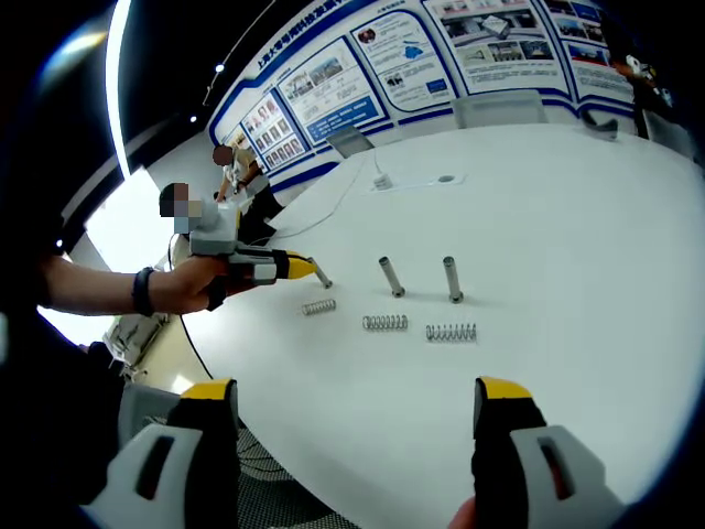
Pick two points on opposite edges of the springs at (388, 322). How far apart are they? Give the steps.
Actual size ~ 5.5 cm
Edges: (362, 322), (408, 322)
Size in the image = 408 - 362 = 46 px
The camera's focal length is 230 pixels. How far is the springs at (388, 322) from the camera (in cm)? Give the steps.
Depth = focal length * actual size / size in the image = 230 * 5.5 / 46 = 27.5 cm
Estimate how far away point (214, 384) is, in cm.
8.8
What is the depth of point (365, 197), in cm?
59.2
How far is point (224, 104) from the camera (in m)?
2.65
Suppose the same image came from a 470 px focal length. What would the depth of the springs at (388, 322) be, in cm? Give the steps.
Depth = focal length * actual size / size in the image = 470 * 5.5 / 46 = 56.2 cm
